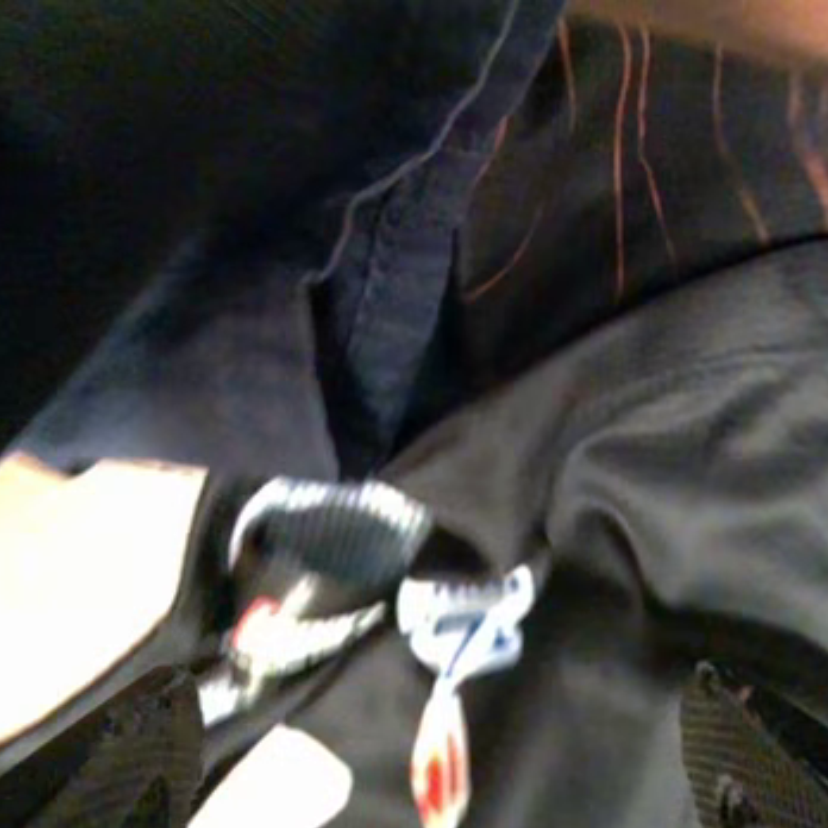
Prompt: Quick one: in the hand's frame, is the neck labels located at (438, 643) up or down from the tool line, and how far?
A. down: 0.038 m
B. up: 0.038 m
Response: A

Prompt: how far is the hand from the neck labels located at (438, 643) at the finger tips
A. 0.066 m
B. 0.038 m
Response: A

